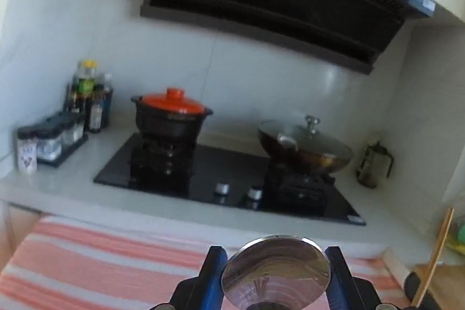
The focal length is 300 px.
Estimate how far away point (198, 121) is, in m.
0.809
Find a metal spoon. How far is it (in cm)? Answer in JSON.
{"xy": [276, 277], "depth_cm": 11.8}
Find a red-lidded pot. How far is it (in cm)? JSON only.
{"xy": [173, 112], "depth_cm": 73.6}
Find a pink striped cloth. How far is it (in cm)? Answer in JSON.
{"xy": [94, 284], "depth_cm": 42.2}
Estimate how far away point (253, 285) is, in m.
0.116
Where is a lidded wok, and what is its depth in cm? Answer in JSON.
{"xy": [304, 150], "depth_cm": 79.0}
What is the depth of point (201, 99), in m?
1.069
